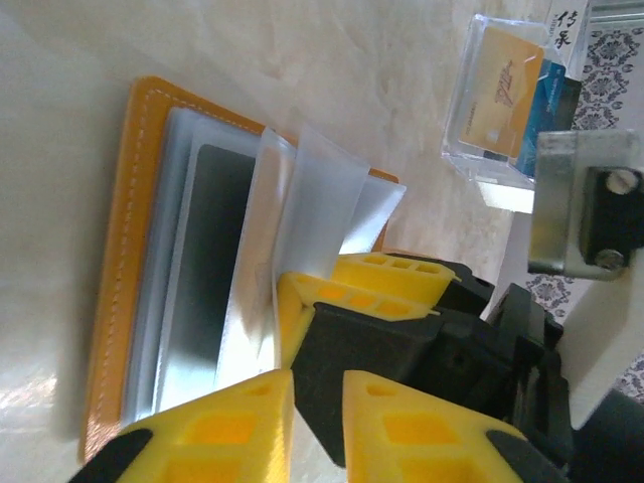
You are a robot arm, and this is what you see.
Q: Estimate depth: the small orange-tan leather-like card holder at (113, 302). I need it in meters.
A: I'd estimate 0.102 m.
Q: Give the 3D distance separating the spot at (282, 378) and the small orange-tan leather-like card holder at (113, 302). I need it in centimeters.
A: 5.1 cm or so.
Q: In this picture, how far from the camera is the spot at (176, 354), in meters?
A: The depth is 0.118 m.
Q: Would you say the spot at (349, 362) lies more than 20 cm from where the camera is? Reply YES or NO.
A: NO
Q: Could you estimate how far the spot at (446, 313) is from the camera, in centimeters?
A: 12.4 cm.
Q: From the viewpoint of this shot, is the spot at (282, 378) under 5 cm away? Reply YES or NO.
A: NO
